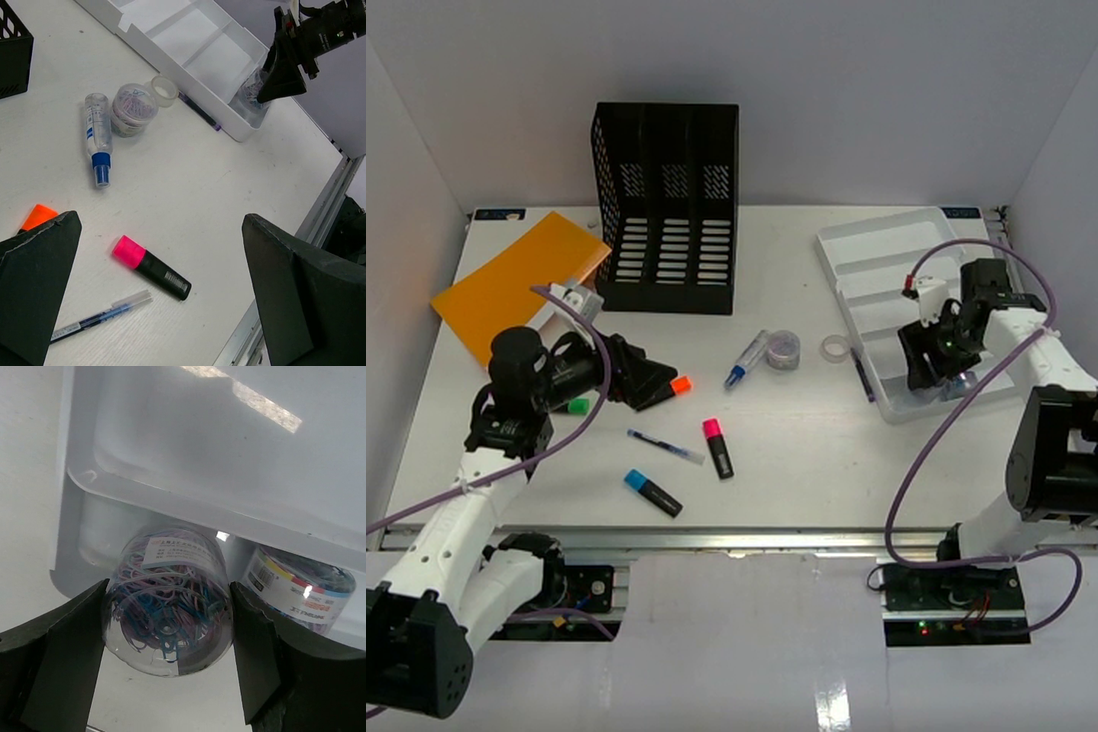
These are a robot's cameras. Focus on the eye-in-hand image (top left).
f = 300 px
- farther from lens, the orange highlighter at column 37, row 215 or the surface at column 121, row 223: surface at column 121, row 223
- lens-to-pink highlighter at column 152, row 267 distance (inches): 13.5
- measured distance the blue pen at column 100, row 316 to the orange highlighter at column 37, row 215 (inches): 4.8
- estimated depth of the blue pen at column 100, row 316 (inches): 11.8
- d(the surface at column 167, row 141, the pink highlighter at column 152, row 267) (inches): 7.9
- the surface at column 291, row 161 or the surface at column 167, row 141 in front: surface at column 167, row 141
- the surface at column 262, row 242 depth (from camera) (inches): 4.7
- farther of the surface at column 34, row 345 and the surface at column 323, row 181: surface at column 323, row 181
